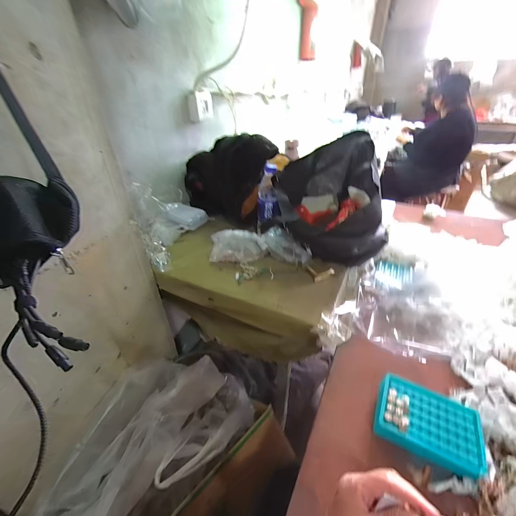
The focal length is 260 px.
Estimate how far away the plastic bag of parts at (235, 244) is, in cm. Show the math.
Edges: (212, 245), (267, 248)
Actual size ≈ 15.3 cm
Apparent size = sqrt((267 - 212)^2 + (248 - 245)^2) = 55 px
Distance = focal length * actual size / apparent size = 260 * 15.3 / 55 = 72.3 cm
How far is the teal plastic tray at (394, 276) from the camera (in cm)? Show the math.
Edges: (375, 271), (413, 279)
Actual size ≈ 10.5 cm
Apparent size = sqrt((413 - 375)^2 + (279 - 271)^2) = 39 px
Distance = focal length * actual size / apparent size = 260 * 10.5 / 39 = 70.0 cm
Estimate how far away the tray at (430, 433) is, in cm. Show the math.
Edges: (376, 402), (486, 455)
Actual size ≈ 18.7 cm
Apparent size = sqrt((486 - 376)^2 + (455 - 402)^2) = 122 px
Distance = focal length * actual size / apparent size = 260 * 18.7 / 122 = 39.9 cm
